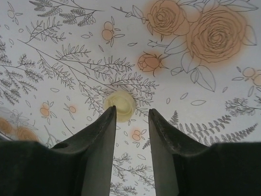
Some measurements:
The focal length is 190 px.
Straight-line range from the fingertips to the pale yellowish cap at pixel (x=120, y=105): 4.1 centimetres.
